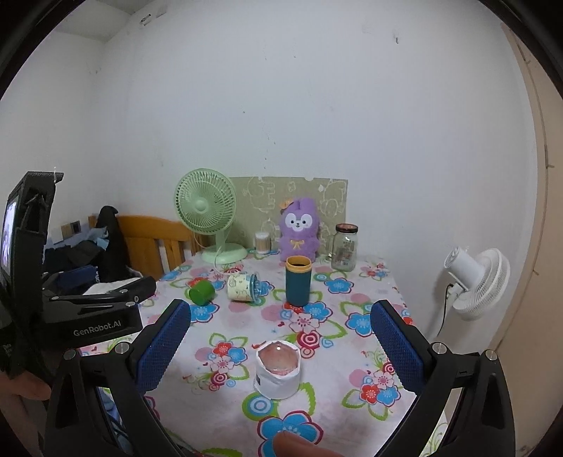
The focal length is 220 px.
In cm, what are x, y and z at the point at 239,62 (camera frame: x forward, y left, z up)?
(65.8, 16.8, 73.0)

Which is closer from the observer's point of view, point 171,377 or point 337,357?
point 171,377

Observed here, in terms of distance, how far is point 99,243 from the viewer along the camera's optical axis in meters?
0.889

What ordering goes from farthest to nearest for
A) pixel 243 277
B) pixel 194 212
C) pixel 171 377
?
pixel 194 212
pixel 243 277
pixel 171 377

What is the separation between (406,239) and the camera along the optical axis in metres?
0.740

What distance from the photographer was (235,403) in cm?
24.8

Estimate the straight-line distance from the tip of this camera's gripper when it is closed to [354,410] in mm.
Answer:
256

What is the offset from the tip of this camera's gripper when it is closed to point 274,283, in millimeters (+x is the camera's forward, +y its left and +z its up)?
(481, 16, -87)

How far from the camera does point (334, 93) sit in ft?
2.102

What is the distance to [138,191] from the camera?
3.018ft

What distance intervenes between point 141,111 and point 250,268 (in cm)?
96.6

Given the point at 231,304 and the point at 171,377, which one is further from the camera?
the point at 231,304

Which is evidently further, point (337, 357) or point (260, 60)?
point (260, 60)

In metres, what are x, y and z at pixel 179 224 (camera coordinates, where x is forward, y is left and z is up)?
(0.879, 0.438, 0.067)

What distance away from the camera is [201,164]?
2.685 ft

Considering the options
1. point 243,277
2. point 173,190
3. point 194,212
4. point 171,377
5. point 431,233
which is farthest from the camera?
point 173,190

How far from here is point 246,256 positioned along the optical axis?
798 mm

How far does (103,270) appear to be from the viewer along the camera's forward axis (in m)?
0.806

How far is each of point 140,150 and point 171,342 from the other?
112.0 centimetres

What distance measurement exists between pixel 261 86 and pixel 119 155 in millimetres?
844

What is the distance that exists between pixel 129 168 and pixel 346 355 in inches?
47.90

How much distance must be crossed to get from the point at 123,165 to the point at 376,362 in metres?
1.329

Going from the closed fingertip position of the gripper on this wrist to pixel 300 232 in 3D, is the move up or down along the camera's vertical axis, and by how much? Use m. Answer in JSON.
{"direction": "up", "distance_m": 0.060}

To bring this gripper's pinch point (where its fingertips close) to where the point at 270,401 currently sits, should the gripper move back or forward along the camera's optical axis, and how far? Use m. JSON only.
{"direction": "forward", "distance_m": 0.126}

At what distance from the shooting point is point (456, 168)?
2.012ft

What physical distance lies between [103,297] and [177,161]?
2.864ft

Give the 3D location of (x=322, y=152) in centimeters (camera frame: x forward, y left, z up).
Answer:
(71.9, -15.3, 31.2)
